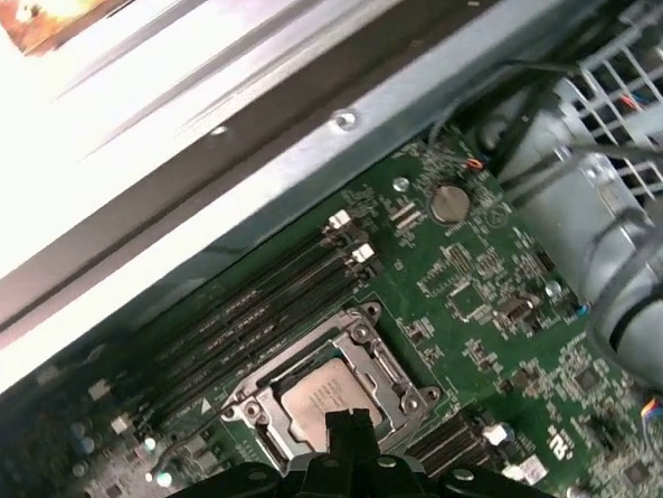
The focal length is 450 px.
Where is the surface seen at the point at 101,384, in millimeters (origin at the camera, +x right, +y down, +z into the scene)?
(-115, 67, 216)

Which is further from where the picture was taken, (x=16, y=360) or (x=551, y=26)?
(x=551, y=26)

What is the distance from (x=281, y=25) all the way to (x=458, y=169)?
132 mm

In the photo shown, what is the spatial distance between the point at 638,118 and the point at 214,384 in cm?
25.1

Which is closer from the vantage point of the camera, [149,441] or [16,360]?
[16,360]

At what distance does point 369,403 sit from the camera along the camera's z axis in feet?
0.754

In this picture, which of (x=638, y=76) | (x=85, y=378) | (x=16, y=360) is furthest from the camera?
(x=85, y=378)

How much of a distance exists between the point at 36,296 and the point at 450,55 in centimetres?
9.5

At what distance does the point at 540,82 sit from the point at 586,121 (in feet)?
0.110

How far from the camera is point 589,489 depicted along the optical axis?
241mm

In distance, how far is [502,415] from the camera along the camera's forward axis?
0.240m

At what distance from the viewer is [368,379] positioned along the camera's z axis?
23.1 cm

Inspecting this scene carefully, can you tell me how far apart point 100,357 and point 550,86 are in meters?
0.283

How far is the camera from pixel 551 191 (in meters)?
0.261

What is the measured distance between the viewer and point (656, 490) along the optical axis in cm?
24.3

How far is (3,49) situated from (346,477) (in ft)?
0.969

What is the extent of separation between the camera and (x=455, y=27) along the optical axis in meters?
0.091

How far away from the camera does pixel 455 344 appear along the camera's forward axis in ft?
0.789

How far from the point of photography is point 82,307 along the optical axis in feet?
0.282

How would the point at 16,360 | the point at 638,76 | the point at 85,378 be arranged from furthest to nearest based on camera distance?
the point at 85,378
the point at 638,76
the point at 16,360

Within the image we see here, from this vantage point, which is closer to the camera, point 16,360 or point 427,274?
point 16,360

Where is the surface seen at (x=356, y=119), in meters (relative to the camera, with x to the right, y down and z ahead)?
(0.005, -0.026, 0.090)

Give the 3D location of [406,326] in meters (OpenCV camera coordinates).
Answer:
(0.040, 0.042, 0.239)
